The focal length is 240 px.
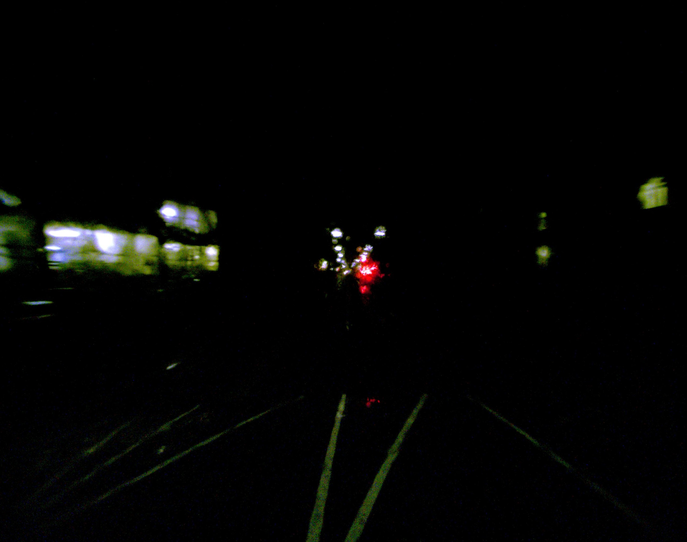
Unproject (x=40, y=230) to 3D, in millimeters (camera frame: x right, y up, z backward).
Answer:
(-13471, 1889, -10682)

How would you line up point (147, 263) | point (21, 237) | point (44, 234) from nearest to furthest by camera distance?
point (44, 234) < point (21, 237) < point (147, 263)

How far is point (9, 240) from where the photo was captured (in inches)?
467

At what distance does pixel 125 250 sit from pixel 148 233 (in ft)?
5.45

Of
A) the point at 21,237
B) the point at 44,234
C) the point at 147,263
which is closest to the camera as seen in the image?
the point at 44,234

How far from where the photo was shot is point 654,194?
15.4 metres

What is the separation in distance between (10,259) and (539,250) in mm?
38658

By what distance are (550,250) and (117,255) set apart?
113 feet

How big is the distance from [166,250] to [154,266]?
1291 millimetres

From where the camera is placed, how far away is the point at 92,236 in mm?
15968

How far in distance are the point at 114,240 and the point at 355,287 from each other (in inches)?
754

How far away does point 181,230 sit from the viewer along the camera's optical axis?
69.7 feet

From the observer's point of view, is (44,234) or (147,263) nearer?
(44,234)

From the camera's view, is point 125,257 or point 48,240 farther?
point 125,257

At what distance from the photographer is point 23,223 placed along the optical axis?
11.6 meters

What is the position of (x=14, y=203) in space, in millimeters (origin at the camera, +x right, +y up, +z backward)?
(-13804, 2955, -10097)

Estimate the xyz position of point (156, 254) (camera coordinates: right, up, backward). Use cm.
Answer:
(-1270, 126, -1628)

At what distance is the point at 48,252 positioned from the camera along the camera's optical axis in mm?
10859

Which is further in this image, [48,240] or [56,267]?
[56,267]

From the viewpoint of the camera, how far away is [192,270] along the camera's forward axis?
64.6 ft

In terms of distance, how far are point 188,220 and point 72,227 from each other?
9.35 m

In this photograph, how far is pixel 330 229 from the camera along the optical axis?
25.4 m

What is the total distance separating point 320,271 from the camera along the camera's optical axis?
56858 mm
